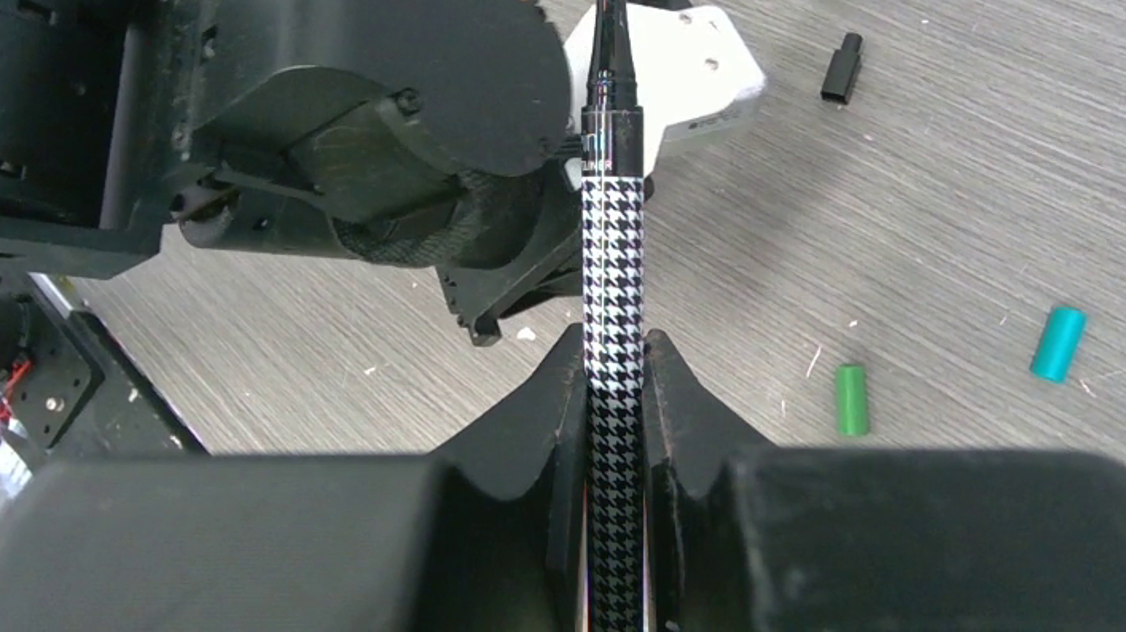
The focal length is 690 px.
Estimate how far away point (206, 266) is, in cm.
47.7
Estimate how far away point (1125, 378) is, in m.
0.278
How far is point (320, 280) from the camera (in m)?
0.437
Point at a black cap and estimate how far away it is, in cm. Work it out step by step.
Location: (844, 67)
Edge pixels: (833, 101), (856, 33)
Span in pixels = √((856 - 833)² + (101 - 33)²) = 72 px
Real span ≈ 3.6 cm
Distance = focal length · real span / span in pixels = 690 · 3.6 / 72 = 34.5 cm
